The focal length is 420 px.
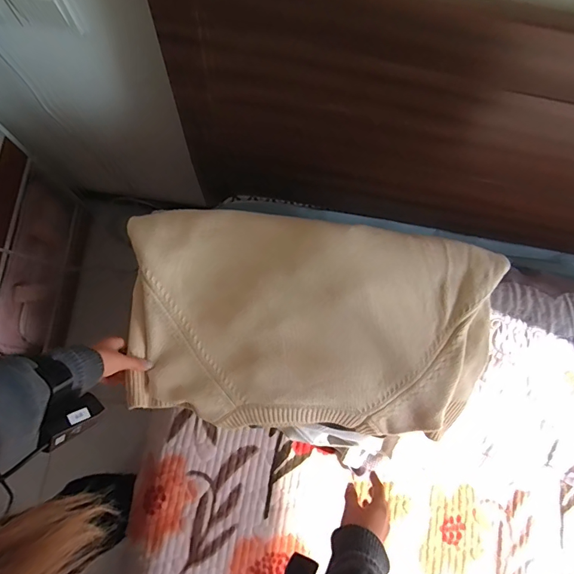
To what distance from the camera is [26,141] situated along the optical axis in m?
0.94

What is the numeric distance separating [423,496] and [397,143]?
652 mm

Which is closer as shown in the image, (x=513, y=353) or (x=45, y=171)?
(x=513, y=353)

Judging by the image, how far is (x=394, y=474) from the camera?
80.8 cm

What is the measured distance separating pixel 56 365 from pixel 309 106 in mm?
496

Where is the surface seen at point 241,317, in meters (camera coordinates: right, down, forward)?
(-0.067, 0.044, 0.606)

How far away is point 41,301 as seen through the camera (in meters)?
1.02

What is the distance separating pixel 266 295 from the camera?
60.2 cm

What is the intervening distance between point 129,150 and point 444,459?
3.413 ft

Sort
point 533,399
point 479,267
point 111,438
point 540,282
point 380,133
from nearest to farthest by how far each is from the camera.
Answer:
point 479,267 < point 380,133 < point 533,399 < point 540,282 < point 111,438

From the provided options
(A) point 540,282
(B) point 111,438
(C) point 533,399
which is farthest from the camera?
(B) point 111,438

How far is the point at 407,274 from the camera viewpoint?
59.4 centimetres

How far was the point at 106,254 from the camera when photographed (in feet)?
4.01

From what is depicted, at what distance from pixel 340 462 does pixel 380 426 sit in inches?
8.82

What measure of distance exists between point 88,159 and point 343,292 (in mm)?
845

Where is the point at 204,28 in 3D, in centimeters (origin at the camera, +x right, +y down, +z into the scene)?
(-10.4, -32.7, 52.6)

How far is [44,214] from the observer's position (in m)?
1.05

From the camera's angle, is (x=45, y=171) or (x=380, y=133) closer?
(x=380, y=133)

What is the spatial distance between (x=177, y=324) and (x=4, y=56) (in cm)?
55.2

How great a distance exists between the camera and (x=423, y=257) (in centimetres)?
59.5

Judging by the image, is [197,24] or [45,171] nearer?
[197,24]

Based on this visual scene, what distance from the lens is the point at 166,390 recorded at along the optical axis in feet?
1.96

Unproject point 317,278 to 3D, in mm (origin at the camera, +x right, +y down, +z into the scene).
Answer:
(43, -13, 587)
